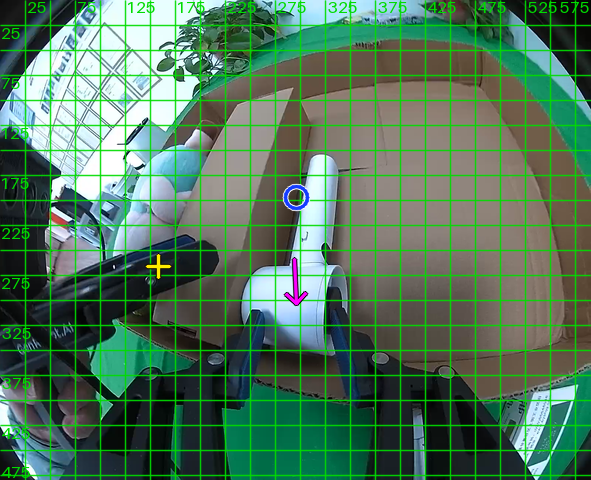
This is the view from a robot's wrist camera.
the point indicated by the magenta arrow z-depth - 0.11 metres.
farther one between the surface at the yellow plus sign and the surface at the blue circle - The surface at the blue circle.
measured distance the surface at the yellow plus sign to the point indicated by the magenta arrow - 0.07 metres.
